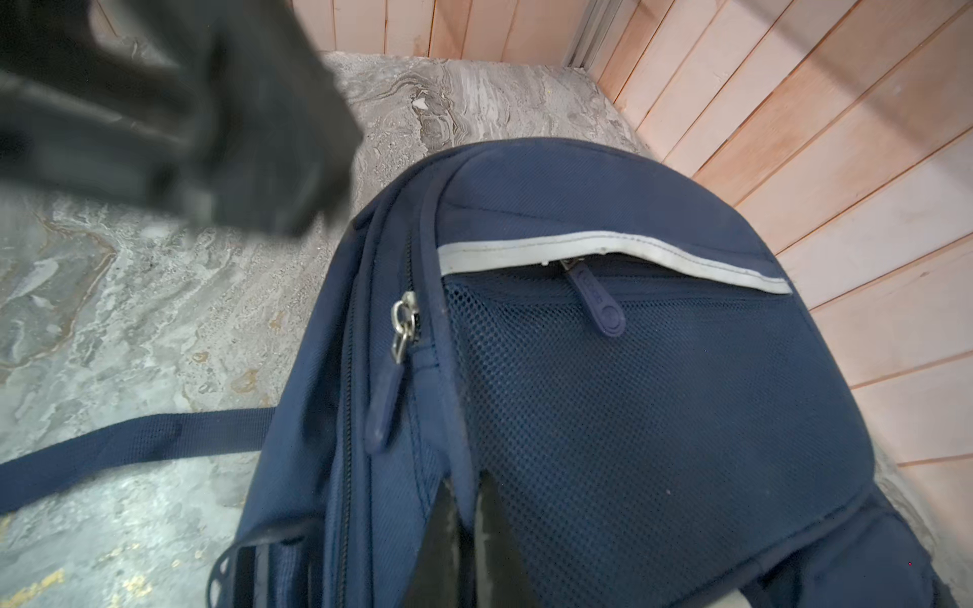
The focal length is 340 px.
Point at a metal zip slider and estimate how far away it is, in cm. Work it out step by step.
Position in the image: (407, 307)
Endpoints: (373, 453), (410, 291)
Apparent size = √((410 − 373)² + (453 − 291)²) = 166 px
True size ≈ 5.0 cm
Depth = focal length × true size ÷ apparent size = 340 × 5.0 ÷ 166 = 10.2 cm
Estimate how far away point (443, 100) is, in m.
0.426
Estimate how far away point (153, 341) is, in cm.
22.1
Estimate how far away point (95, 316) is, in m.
0.221
